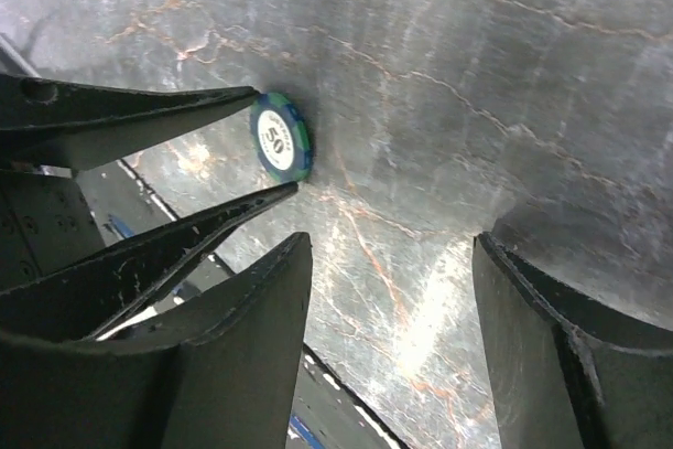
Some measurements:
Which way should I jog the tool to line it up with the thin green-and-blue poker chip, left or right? Left
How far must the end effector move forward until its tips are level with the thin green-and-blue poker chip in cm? 6.1 centimetres
